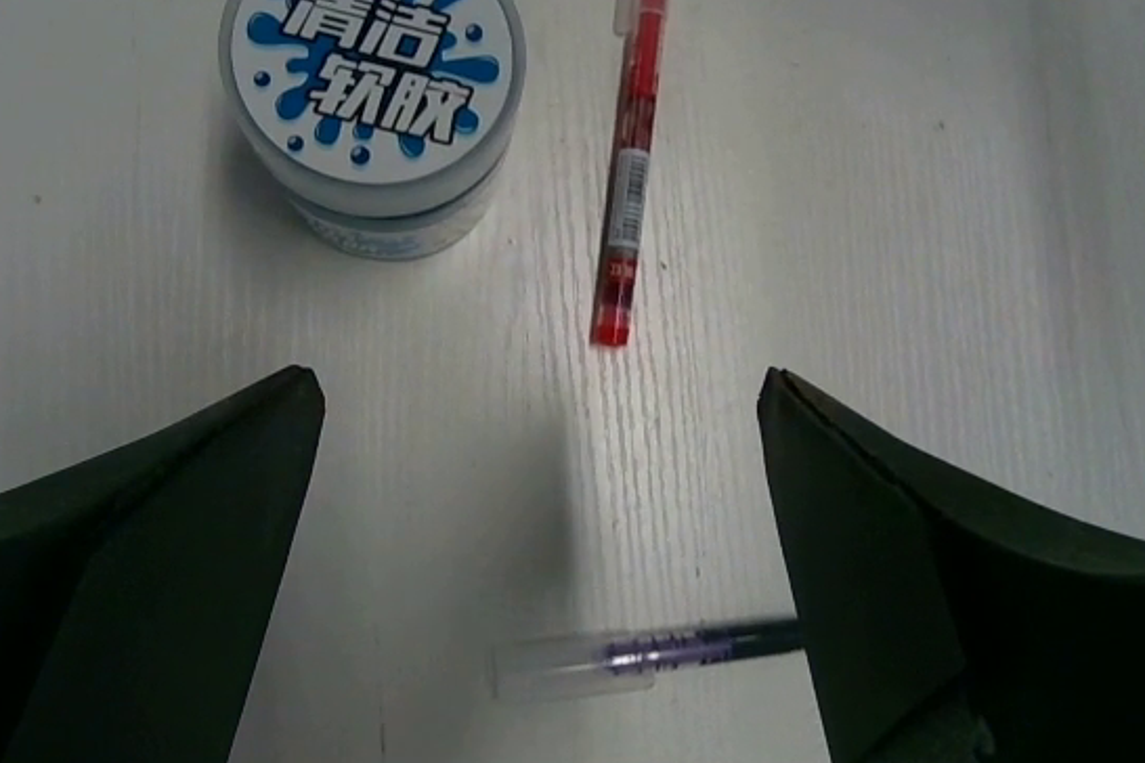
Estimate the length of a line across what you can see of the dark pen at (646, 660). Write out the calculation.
True span ≈ 1.5 cm
Endpoints: (644, 632), (649, 686)
Span in the image = sqrt((649 - 644)^2 + (686 - 632)^2) = 54 px
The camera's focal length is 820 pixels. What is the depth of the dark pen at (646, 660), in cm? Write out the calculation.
Depth = focal length * true span / span in the image = 820 * 1.5 / 54 = 22.8 cm
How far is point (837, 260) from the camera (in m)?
0.26
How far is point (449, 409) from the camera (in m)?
0.23
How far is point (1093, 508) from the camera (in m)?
0.26
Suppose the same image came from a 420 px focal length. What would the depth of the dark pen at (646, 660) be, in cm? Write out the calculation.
Depth = focal length * true span / span in the image = 420 * 1.5 / 54 = 11.7 cm
